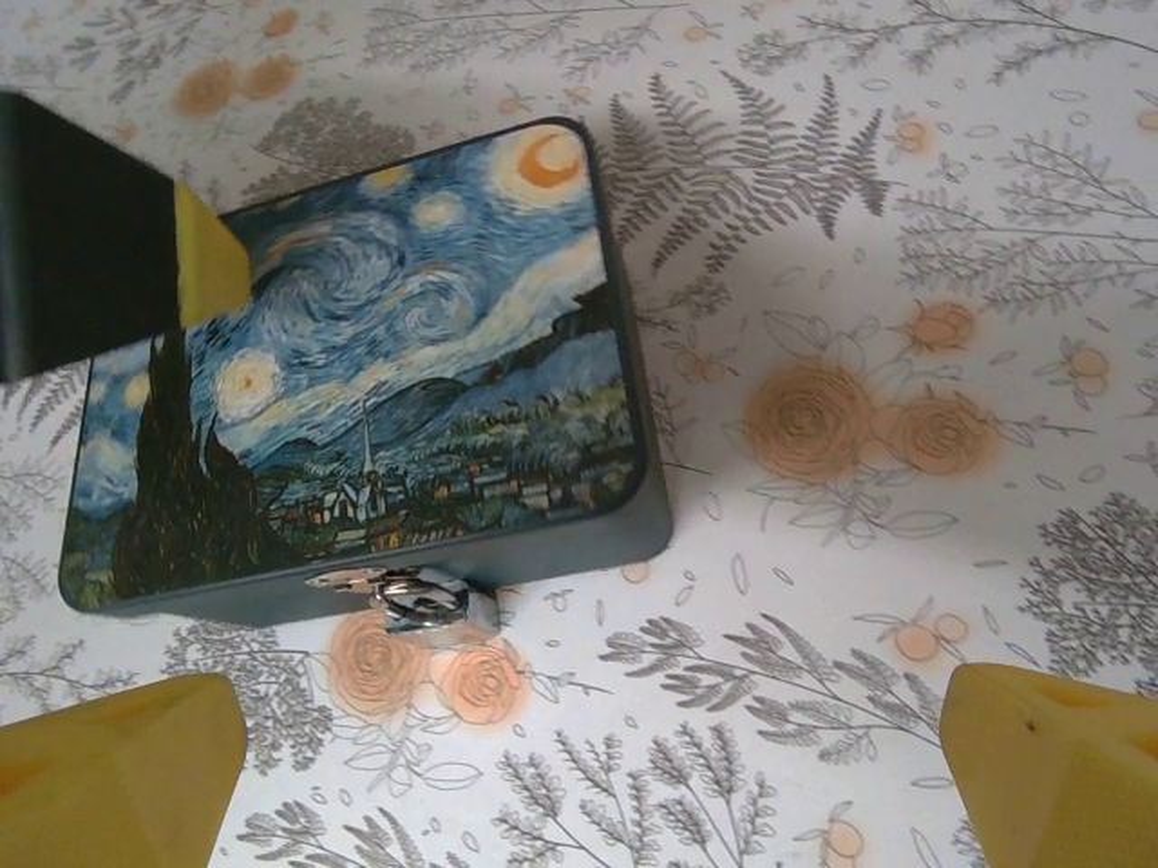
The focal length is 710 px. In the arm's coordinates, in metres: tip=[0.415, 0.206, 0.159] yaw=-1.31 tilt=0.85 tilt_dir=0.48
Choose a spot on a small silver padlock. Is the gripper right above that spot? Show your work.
Small silver padlock: pixel (431, 606)
Spot straight below the gripper: (702, 710)
Error right in the picture ≈ -0.071 m
Error up in the picture ≈ 0.029 m
Picture right, in the arm's axes = (cos(yaw), sin(yaw)) = (cos(-1.31), sin(-1.31)) = (0.258, -0.966)
Picture up, in the arm's axes = (-sin(yaw), cos(yaw)) = (0.966, 0.258)
Move = error right × picture right + error up × picture up = -0.071 × (0.258, -0.966) + 0.029 × (0.966, 0.258) = (0.010, 0.076) m
New position = tip + move = (0.415, 0.206) + (0.010, 0.076) = (0.425, 0.282) m
Length of the move = √(0.010² + 0.076²) = 0.077 m
Lined up (within 0.02 m)? 0.077 ≥ 0.02, so no
